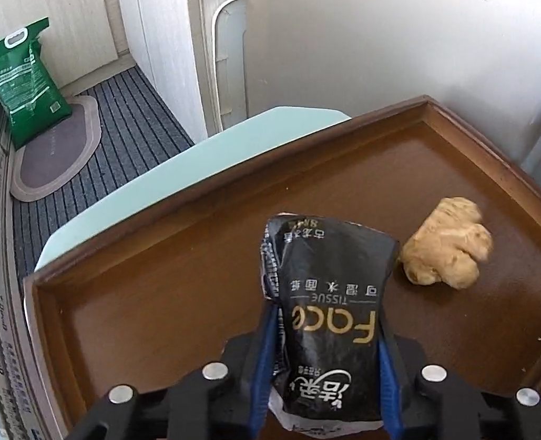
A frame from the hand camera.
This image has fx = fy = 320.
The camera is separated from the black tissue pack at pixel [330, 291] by 4.0 inches.
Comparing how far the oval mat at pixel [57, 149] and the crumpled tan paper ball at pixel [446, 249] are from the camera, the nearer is the crumpled tan paper ball.
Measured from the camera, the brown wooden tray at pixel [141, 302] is 5.3 inches away.
